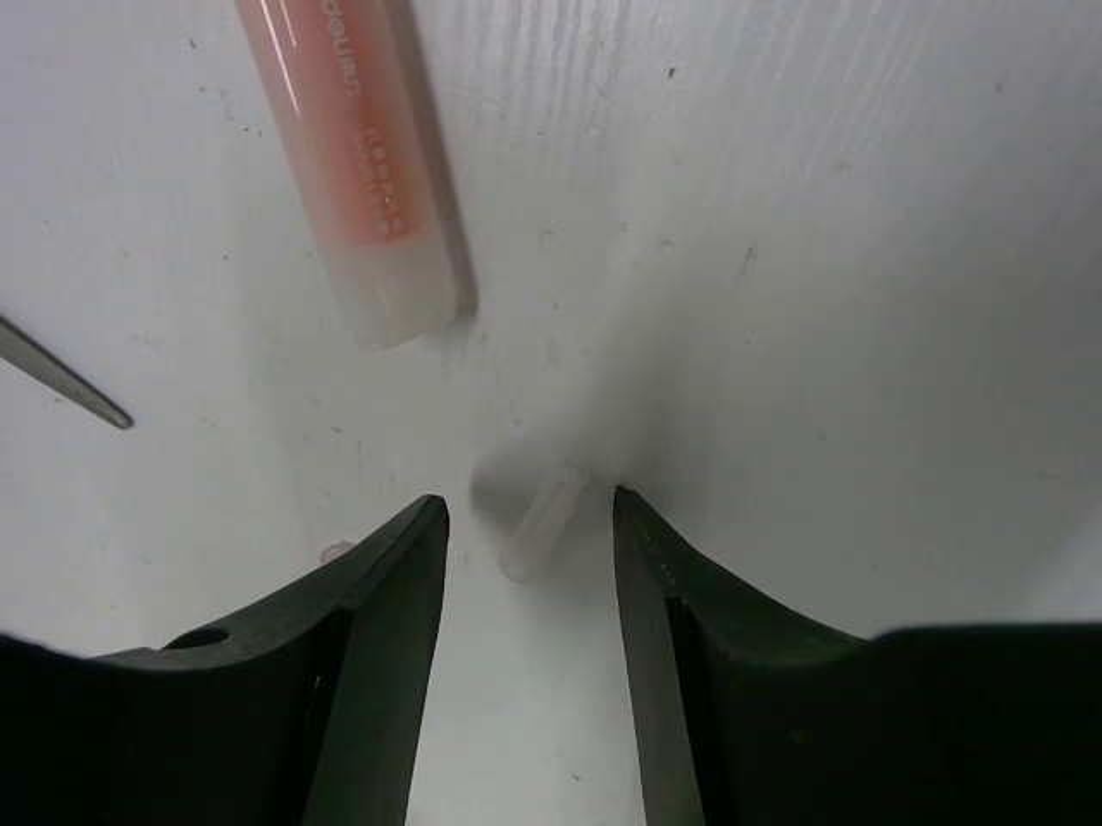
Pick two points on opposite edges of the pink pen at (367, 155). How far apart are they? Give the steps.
Actual size ≈ 2.1 cm
Edges: (297, 179), (418, 138)
Size in pixels = sqrt((418 - 297)^2 + (179 - 138)^2) = 128 px
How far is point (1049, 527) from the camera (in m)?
0.123
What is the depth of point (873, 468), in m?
0.127
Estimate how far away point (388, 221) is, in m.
0.113
